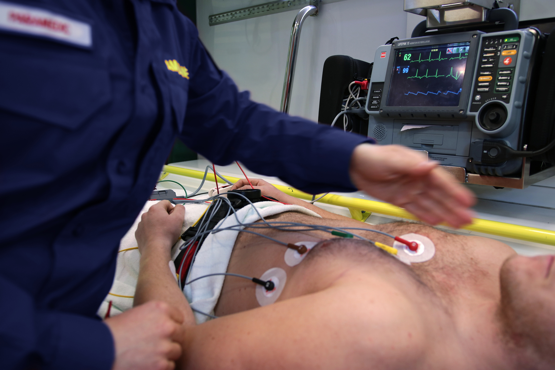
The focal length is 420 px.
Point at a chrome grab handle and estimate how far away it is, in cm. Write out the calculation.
Location: (294, 55)
Opposite edges: (282, 110), (304, 7)
Size in the image = √((304 − 282)² + (110 − 7)²) = 105 px
Real size ≈ 27.0 cm
Distance from the camera = focal length × real size / size in the image = 420 × 27.0 / 105 = 108.0 cm
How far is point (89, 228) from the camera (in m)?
0.362
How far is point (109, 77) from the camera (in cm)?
35.3
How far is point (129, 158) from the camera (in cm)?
37.2
